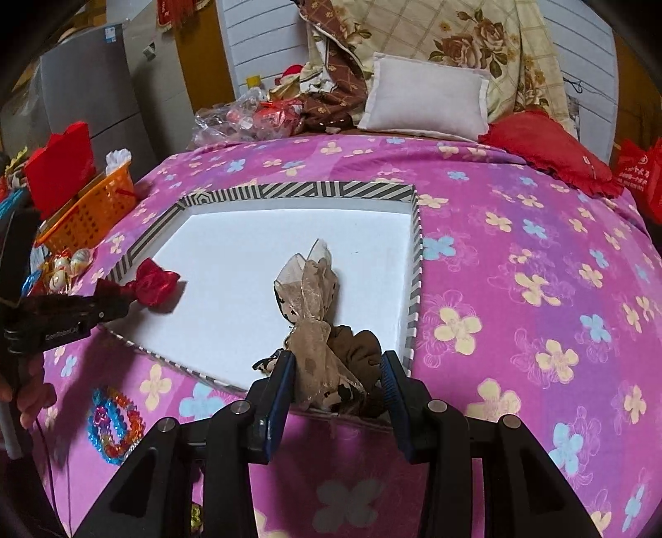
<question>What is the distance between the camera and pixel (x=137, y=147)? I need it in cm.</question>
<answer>Pixel (x=137, y=147) sits 89.1 cm from the camera.</answer>
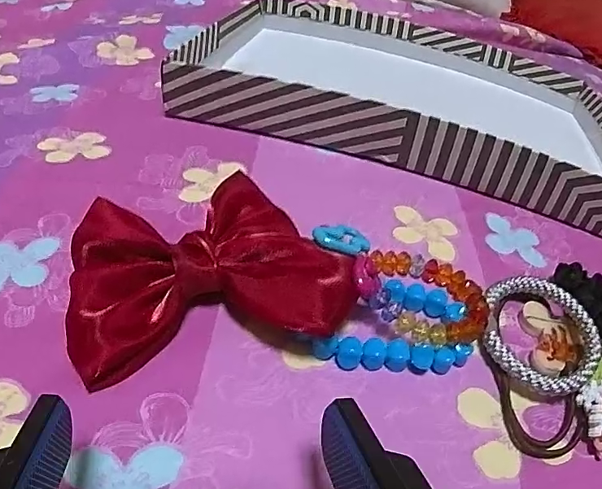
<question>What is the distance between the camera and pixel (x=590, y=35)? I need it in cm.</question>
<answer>Pixel (x=590, y=35) sits 73.1 cm from the camera.</answer>
